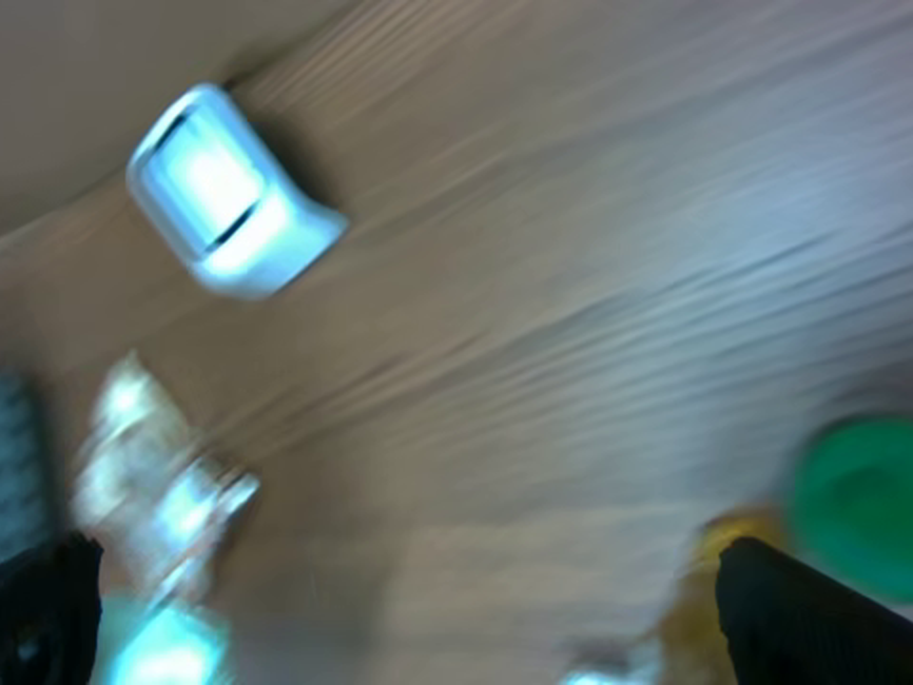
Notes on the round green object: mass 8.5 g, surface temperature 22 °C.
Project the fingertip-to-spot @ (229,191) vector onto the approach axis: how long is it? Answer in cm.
About 34.5 cm.
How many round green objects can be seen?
There is one round green object.
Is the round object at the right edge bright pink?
No, it's green.
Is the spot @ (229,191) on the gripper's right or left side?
Left.
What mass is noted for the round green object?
8.5 g
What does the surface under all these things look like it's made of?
Wood, or a wood-look material
